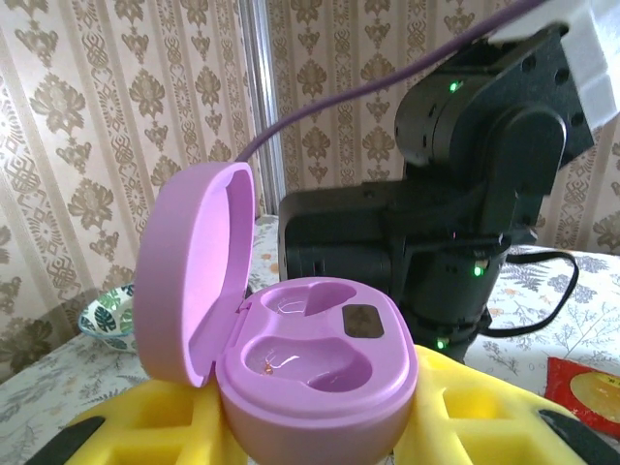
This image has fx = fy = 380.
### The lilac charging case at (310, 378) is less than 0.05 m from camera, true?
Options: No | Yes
No

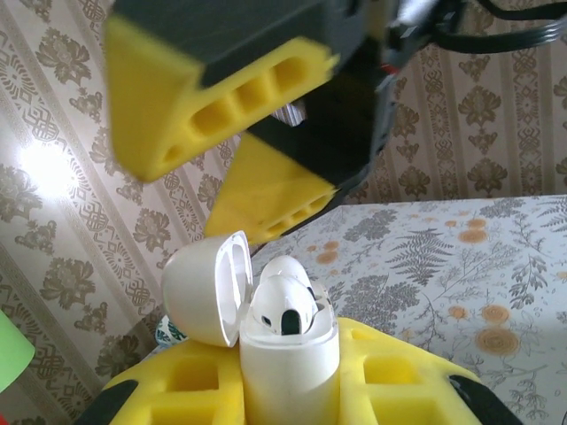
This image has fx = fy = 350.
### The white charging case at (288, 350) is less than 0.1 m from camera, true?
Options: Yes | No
Yes

